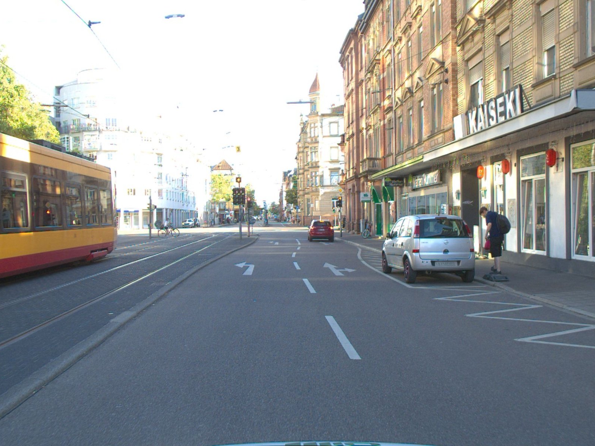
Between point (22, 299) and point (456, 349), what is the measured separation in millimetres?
8034

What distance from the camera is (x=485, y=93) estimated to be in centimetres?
2163

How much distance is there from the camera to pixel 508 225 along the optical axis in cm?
1585

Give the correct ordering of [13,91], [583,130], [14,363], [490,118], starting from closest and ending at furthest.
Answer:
1. [14,363]
2. [583,130]
3. [490,118]
4. [13,91]

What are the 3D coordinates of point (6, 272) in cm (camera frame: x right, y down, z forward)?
(-636, 104, 1317)

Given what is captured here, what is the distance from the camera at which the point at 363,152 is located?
50243mm

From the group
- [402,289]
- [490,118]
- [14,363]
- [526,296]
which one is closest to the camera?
[14,363]

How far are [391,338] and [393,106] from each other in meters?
30.3

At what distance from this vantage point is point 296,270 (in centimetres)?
1760

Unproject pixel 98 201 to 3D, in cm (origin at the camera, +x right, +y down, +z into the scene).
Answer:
(-681, -71, 2064)

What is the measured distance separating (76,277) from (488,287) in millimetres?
10023

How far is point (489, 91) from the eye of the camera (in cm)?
2123

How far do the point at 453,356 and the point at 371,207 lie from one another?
40.3 metres

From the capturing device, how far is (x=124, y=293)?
38.6ft

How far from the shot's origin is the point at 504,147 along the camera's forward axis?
1973cm

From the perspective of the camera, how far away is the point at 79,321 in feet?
27.9

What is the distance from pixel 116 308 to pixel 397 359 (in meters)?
5.07

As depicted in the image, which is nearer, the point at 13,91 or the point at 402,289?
the point at 402,289

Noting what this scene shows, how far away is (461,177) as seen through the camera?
24.2m

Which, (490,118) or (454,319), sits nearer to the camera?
(454,319)

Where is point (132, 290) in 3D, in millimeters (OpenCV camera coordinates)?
(-3314, 1296, 12114)

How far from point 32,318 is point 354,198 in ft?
151

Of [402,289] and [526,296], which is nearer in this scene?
[526,296]
